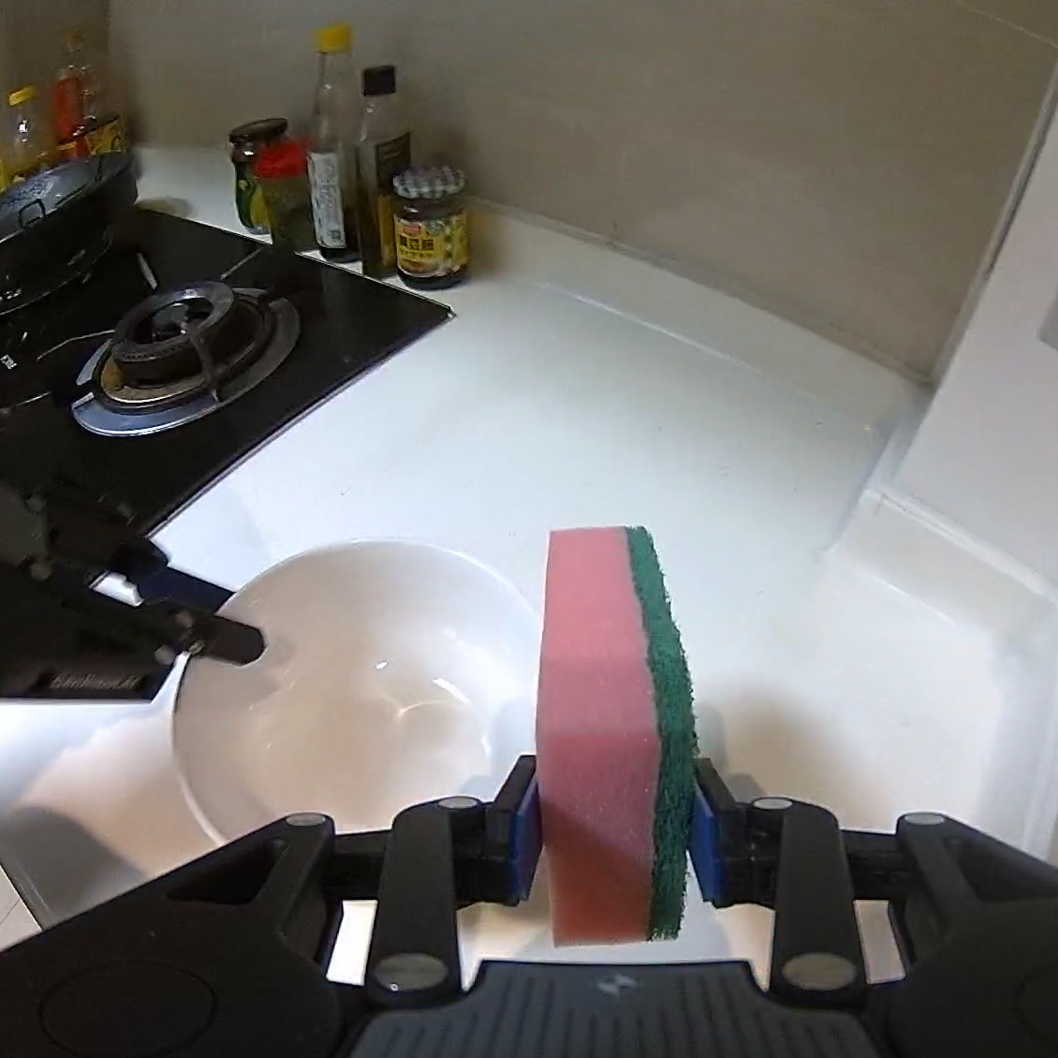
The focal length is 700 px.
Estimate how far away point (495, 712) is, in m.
0.282
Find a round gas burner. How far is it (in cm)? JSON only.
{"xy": [183, 352], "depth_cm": 36.5}
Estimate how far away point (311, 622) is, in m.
0.268
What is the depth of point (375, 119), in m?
0.401
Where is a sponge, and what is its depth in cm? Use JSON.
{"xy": [613, 731], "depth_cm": 11.8}
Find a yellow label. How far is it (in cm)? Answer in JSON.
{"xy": [431, 230], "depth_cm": 44.1}
